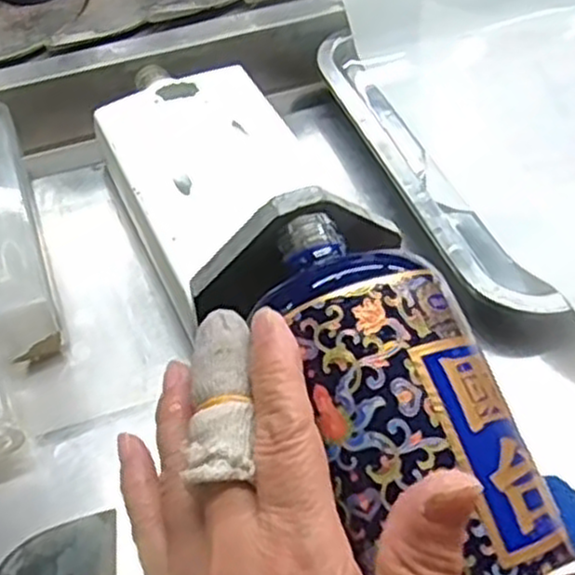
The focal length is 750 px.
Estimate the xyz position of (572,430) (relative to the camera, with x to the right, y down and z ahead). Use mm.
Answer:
(149, 73, 440)

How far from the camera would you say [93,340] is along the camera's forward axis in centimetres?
41.7

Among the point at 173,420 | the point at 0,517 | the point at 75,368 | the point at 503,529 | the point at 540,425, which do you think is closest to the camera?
the point at 503,529

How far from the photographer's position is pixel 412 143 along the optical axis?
501 mm

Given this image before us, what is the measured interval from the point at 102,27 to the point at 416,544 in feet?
1.399

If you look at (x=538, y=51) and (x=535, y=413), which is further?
(x=538, y=51)

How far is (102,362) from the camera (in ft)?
1.344

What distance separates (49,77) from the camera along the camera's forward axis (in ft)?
1.582

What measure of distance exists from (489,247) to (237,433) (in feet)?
0.835

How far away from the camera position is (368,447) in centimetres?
25.3

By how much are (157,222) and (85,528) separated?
15.8 cm

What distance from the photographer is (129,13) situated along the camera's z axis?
0.528 m

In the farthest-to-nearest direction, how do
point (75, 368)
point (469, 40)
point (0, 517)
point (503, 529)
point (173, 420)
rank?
point (469, 40)
point (75, 368)
point (0, 517)
point (173, 420)
point (503, 529)

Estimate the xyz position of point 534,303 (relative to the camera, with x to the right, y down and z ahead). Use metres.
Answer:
(0.125, 0.006, 0.414)

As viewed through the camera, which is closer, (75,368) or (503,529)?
(503,529)

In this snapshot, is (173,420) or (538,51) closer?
(173,420)

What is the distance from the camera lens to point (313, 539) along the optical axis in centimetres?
22.5

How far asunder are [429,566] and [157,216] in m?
0.245

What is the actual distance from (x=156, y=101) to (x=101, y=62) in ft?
0.210

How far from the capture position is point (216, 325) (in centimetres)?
27.3

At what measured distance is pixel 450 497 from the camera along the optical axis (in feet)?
0.730

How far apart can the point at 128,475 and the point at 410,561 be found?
110 millimetres

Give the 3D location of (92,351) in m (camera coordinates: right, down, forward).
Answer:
(-0.109, 0.035, 0.414)
